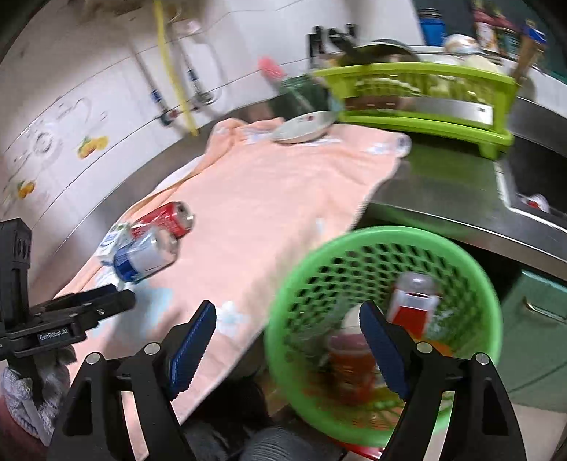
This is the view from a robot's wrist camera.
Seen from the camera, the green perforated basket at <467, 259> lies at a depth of 20.8 cm.
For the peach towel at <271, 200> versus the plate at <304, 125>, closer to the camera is the peach towel.
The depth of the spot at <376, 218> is 31.3 cm.
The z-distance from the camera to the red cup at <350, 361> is 25.3 cm.
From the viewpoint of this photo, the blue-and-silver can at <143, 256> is 29.0 cm away.
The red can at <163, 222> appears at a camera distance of 34.3 cm.
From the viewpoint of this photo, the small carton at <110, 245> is 39.9 cm away.
